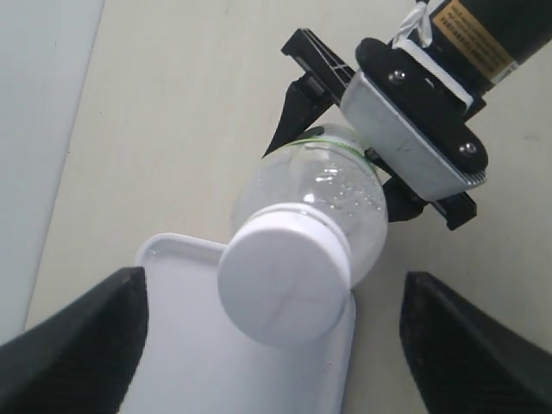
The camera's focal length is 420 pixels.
between the cap near (285, 269) and the label, the one closer to the fingertips is the cap.
Since the tray near (200, 366) won't move, the cap near (285, 269) must go to the left in the image to meet it.
Sliding the tray near (200, 366) over to the cap near (285, 269) would move it in the image in this vertical direction: up.
toward the tray near (200, 366), the camera-relative depth direction for the cap near (285, 269): farther
